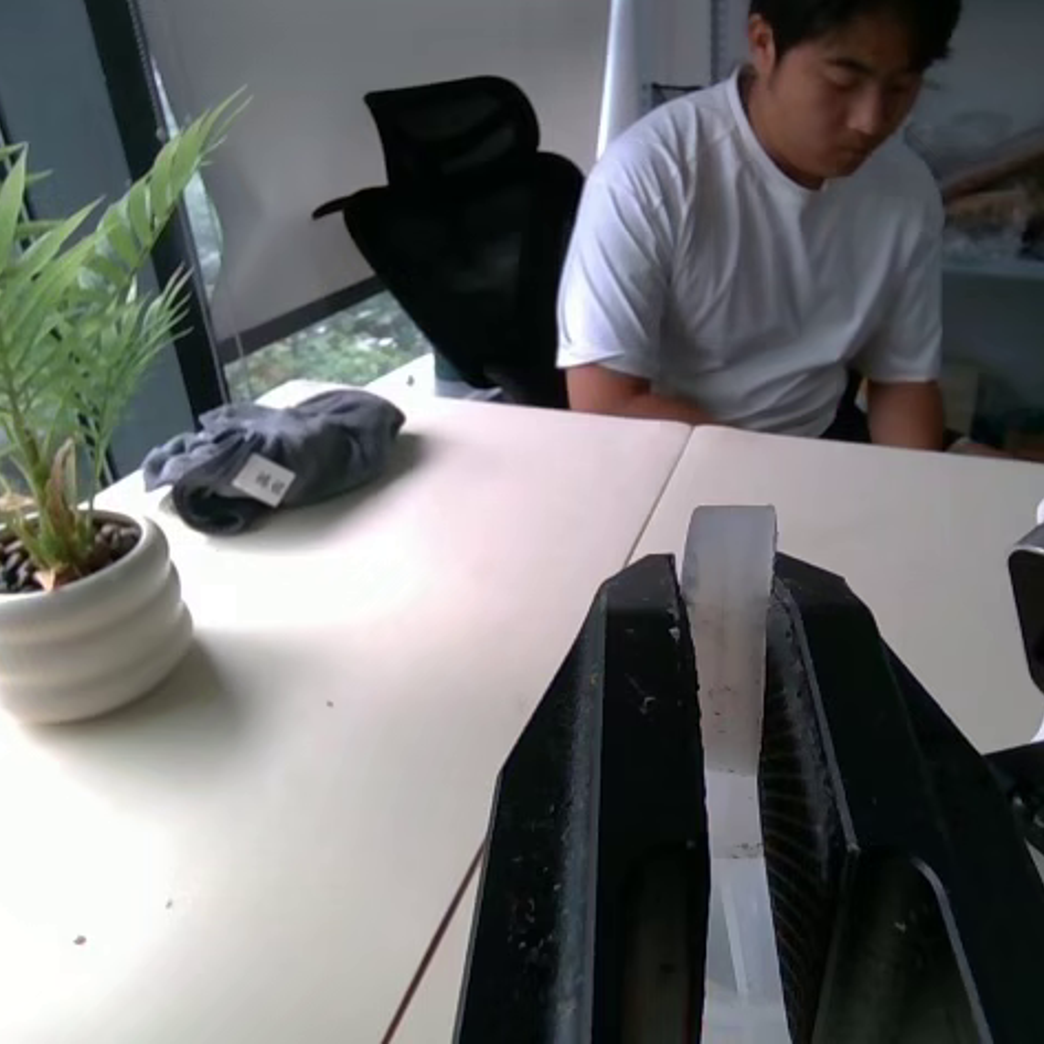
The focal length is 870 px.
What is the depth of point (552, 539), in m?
0.567
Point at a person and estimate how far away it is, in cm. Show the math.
Pixel: (758, 226)
Opposite edges: (581, 202), (943, 217)
Span in the image = sqrt((943 - 581)**2 + (217 - 202)**2) = 362 px
Actual span ~ 43.3 cm
Depth = focal length * actual span / span in the image = 870 * 43.3 / 362 = 104.1 cm
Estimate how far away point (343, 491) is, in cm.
60.9
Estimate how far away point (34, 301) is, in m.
0.331
